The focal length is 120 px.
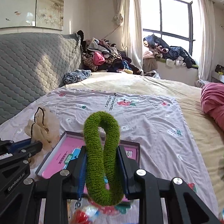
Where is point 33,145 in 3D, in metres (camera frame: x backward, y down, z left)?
(-0.157, 0.051, 0.121)

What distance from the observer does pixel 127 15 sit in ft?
6.150

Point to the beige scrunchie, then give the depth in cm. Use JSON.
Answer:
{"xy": [44, 130], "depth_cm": 18.6}

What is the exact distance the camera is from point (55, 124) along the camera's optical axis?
203mm

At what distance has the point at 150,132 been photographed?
0.510 metres

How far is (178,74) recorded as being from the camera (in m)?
2.396

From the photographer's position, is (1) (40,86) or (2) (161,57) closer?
(1) (40,86)

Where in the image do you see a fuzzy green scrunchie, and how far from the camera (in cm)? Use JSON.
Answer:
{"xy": [101, 153], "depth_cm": 10.2}

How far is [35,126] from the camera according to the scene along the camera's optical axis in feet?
0.579

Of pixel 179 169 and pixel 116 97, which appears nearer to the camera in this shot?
pixel 179 169

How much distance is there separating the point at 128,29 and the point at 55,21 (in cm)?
142.9

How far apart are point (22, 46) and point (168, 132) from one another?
1.130m

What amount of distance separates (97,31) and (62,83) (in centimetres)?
177.5

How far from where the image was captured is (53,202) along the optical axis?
4.5 cm

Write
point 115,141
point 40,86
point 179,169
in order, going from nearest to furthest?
point 115,141
point 179,169
point 40,86

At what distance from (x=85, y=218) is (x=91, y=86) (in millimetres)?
1034

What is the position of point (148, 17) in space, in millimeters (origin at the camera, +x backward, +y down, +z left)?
(-2429, -2477, -1014)

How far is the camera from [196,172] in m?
0.323

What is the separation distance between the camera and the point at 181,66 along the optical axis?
2.304 meters
